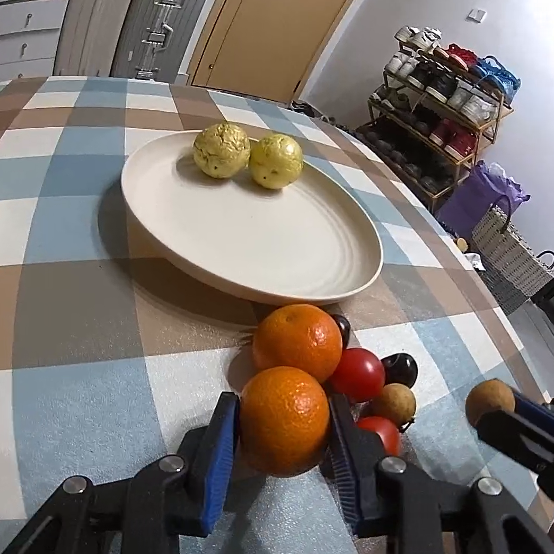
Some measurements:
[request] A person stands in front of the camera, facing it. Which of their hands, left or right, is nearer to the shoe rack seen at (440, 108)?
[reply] left
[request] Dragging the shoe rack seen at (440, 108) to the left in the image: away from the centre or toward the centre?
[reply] toward the centre
